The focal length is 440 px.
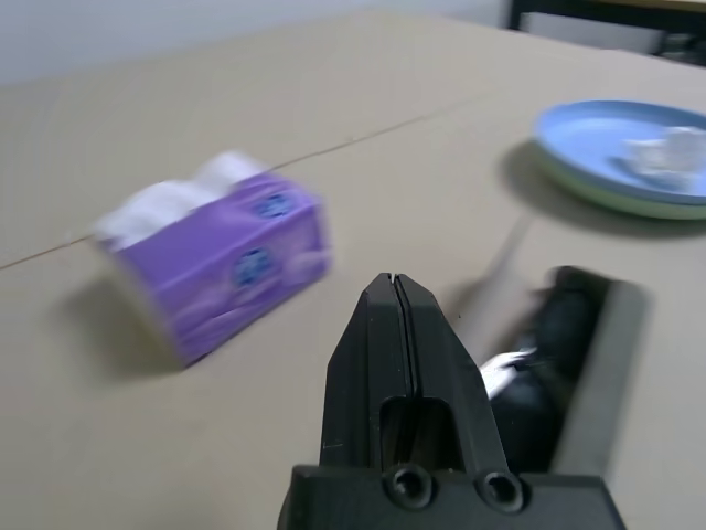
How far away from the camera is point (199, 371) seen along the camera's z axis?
0.255 meters

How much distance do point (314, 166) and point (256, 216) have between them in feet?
0.626

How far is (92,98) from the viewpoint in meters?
0.635

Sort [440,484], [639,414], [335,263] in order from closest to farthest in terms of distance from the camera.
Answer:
[440,484], [639,414], [335,263]

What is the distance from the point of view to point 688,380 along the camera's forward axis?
0.757 ft

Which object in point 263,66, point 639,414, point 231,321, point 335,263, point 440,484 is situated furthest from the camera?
point 263,66

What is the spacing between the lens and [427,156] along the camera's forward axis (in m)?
0.437

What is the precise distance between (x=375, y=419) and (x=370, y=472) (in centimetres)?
1.3

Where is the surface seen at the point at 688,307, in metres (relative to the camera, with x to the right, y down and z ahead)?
(0.211, 0.025, 0.268)

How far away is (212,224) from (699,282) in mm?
316

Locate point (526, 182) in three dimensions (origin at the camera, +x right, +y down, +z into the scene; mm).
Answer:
(157, -76, 390)

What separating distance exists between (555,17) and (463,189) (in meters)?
1.103

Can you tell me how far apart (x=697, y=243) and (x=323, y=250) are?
27.3 cm

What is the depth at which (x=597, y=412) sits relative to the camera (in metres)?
0.192

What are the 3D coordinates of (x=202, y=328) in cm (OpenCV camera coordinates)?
(-8.5, 3.5, 24.7)

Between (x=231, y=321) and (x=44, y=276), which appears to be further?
(x=44, y=276)

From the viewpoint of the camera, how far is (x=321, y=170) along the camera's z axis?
428 mm

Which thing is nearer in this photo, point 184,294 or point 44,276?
point 184,294

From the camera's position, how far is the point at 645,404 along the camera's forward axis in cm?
22.2

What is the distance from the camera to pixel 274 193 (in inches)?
10.80

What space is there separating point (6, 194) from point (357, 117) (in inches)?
14.93

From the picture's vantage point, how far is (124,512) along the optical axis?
0.197 metres

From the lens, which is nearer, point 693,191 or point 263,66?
point 693,191
